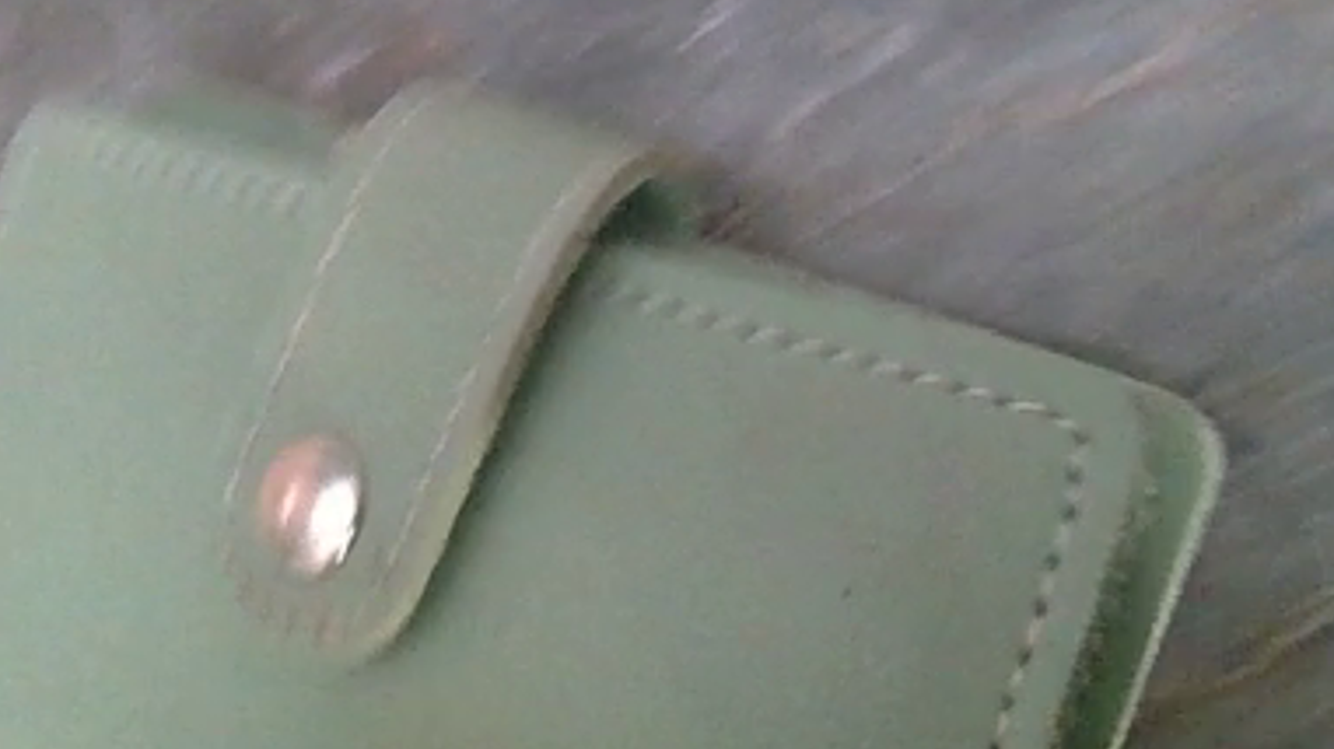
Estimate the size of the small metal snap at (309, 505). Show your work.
Physical size ≈ 1.0 cm
Opposite edges: (309, 439), (309, 575)
Apparent size = 575 - 439 = 136 px
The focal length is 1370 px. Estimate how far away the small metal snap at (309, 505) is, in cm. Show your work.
Distance = focal length * physical size / apparent size = 1370 * 1.0 / 136 = 10.1 cm
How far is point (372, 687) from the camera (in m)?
0.106
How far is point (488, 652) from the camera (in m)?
0.102
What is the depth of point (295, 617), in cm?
10.6
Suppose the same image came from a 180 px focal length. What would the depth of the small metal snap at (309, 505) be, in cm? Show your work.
Distance = focal length * physical size / apparent size = 180 * 1.0 / 136 = 1.3 cm
